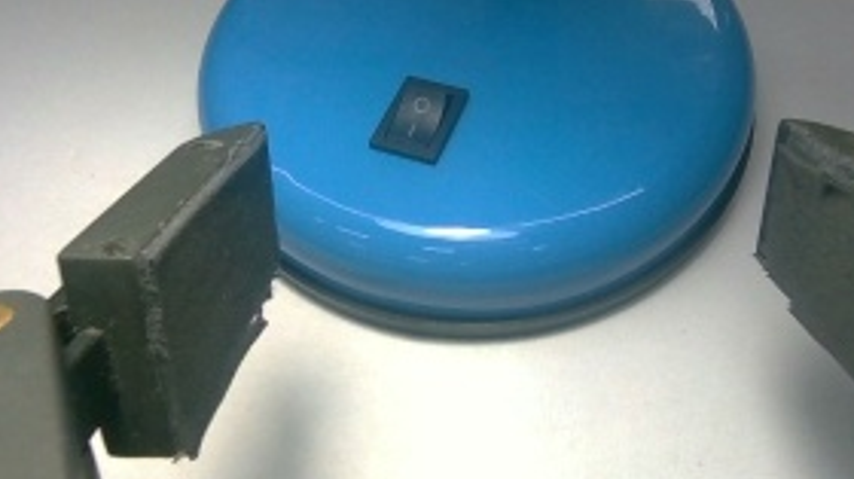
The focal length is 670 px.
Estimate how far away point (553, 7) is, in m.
0.165
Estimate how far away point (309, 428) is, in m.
0.130
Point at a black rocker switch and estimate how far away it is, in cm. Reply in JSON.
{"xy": [425, 111], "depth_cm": 14.3}
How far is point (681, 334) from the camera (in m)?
0.140
